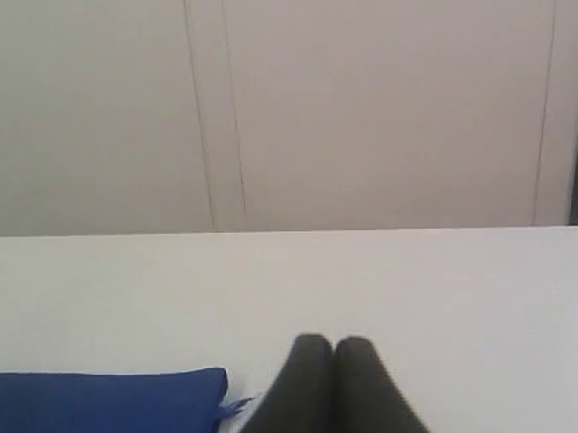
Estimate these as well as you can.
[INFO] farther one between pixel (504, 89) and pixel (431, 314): pixel (504, 89)
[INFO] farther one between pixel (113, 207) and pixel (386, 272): pixel (113, 207)
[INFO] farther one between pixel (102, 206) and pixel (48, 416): pixel (102, 206)
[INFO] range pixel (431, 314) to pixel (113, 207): 0.639 m
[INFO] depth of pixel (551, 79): 0.965 m
